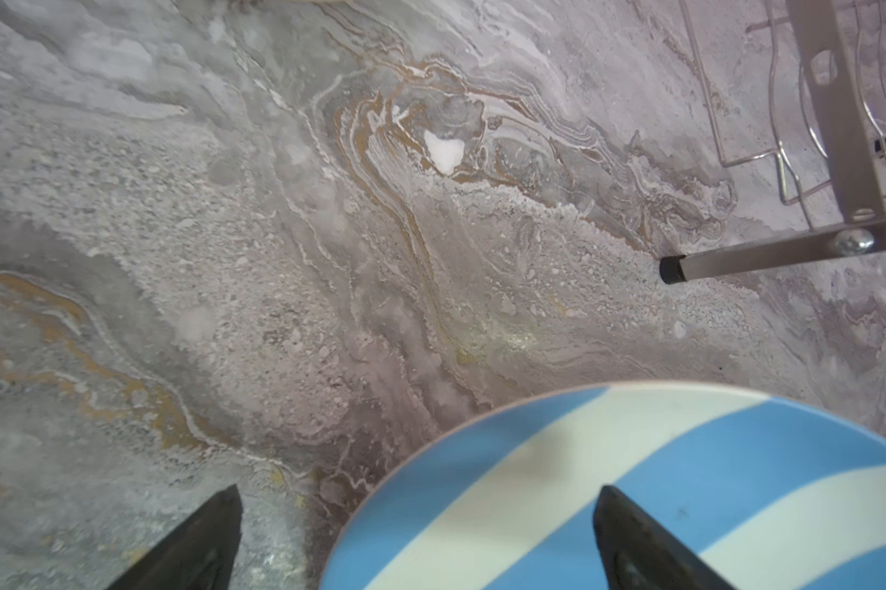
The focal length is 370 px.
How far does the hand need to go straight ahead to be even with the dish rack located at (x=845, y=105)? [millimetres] Roughly 100 mm.
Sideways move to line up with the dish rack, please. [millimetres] Right 174 mm.
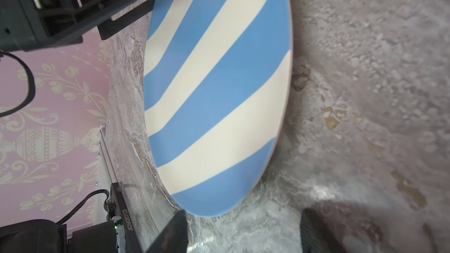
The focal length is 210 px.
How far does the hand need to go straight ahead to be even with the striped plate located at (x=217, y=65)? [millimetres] Roughly 77 mm.
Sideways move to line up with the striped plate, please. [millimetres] Left 15 mm.
